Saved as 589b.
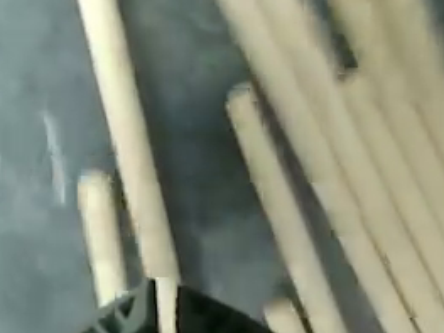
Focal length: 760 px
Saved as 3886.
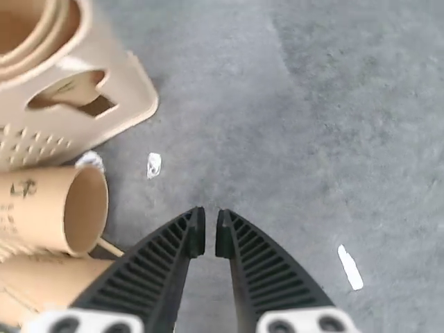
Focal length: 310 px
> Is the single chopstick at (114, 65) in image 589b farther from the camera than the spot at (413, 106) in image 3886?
no
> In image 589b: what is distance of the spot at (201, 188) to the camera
137mm
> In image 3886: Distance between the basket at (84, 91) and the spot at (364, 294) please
289mm
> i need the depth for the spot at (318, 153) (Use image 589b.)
132mm
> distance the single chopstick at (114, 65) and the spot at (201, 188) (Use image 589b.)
28mm
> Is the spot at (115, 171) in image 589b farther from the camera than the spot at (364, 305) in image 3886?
no
